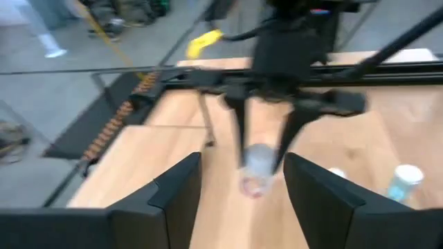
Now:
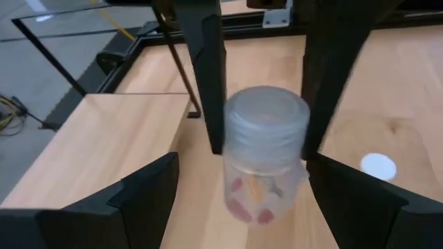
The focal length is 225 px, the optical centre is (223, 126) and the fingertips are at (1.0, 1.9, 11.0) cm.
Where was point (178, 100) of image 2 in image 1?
[200, 132]
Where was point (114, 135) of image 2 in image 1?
[151, 156]
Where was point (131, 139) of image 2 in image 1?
[165, 159]
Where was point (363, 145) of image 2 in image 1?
[328, 163]
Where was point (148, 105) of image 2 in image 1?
[176, 135]
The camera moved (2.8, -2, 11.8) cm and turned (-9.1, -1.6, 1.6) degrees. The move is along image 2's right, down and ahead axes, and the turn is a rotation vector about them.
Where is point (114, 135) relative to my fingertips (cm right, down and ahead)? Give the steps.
In image 1: (151, 156)
Lens distortion: small
Corrected for the turn = (151, 156) rotated by (9.1, 1.6, -1.6) degrees = (159, 122)
Disparity in x = 159 − 114 = 45 px
Pixels from centre = 159 − 223 = -64 px
Depth = (focal length × move right − pixels from centre × move ahead) ÷ disparity = (225 × 2.8 − (-64) × 11.8) ÷ 45 = (630 − (-755.2)) ÷ 45 = 1385.2 ÷ 45 = 30.8 cm
Right of the camera = (x − centre x) × depth ÷ focal length = (114 − 223) × 30.8 ÷ 225 = -14.9 cm
Down from the camera = (y − centre y) × depth ÷ focal length = (135 − 126) × 30.8 ÷ 225 = 1.2 cm
From the fingertips = (right, down, depth) − fingertips = (-14.9, 1.2, 30.8) − (1.0, 1.9, 11.0) = (-15.9, -0.7, 19.8) cm
Would closing now pinch that exact spot? no
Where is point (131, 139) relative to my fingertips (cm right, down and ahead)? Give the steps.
In image 1: (165, 159)
Lens distortion: small
Corrected for the turn = (165, 159) rotated by (9.1, 1.6, -1.6) degrees = (173, 124)
Disparity in x = 173 − 131 = 42 px
Pixels from centre = 173 − 223 = -50 px
Depth = (focal length × move right − pixels from centre × move ahead) ÷ disparity = (225 × 2.8 − (-50) × 11.8) ÷ 42 = (630 − (-590)) ÷ 42 = 1220 ÷ 42 = 29.0 cm
Right of the camera = (x − centre x) × depth ÷ focal length = (131 − 223) × 29.0 ÷ 225 = -11.9 cm
Down from the camera = (y − centre y) × depth ÷ focal length = (139 − 126) × 29.0 ÷ 225 = 1.7 cm
From the fingertips = (right, down, depth) − fingertips = (-11.9, 1.7, 29.0) − (1.0, 1.9, 11.0) = (-12.9, -0.2, 18.0) cm
Would closing now pinch that exact spot? no
